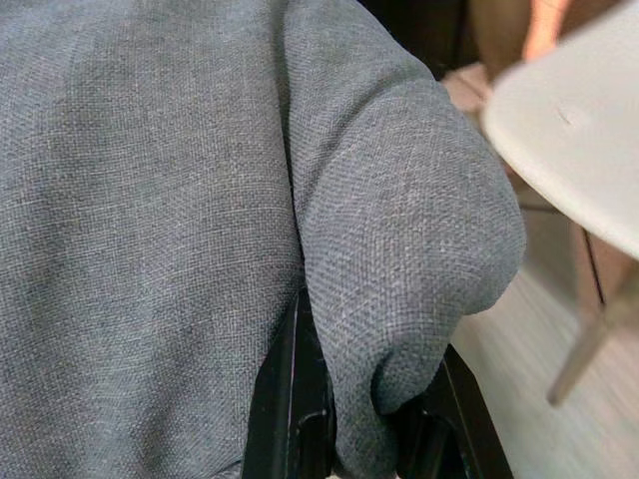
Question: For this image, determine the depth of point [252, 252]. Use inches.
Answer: Around 3.6 in.

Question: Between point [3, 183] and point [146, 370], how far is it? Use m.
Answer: Around 0.055 m.

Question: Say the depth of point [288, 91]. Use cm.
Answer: Around 11.8 cm.

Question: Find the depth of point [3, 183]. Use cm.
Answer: Around 9.3 cm.

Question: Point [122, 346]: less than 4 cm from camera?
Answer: No.

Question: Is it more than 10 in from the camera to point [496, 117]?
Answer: Yes.

